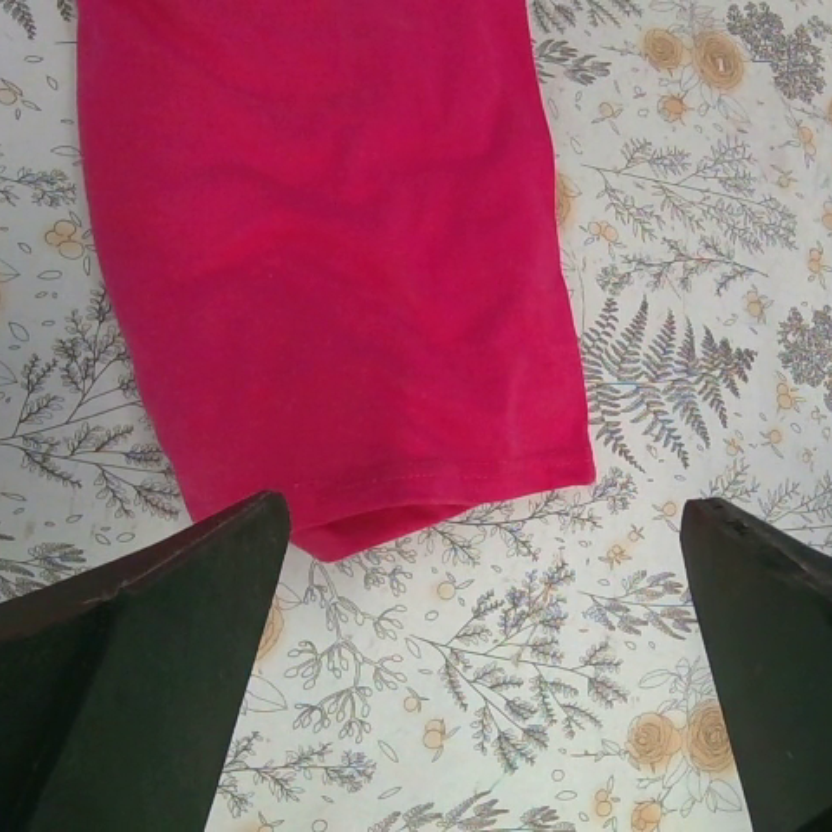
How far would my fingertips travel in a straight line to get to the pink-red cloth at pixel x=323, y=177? 23 centimetres.
